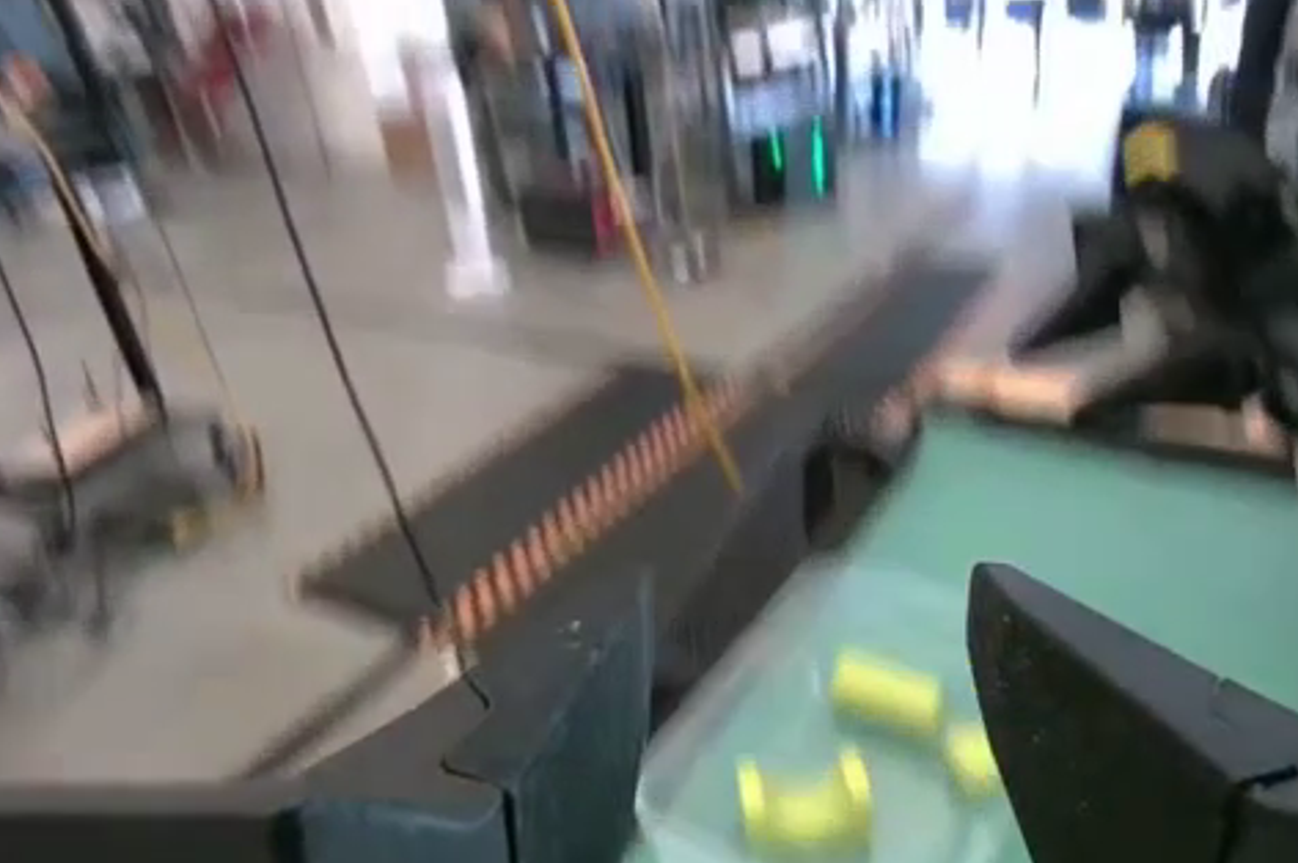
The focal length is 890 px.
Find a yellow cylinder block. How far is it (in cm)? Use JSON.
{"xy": [892, 693], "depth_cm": 46.9}
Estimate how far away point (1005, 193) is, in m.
4.810
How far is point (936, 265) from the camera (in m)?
3.830
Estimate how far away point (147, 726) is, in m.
1.710
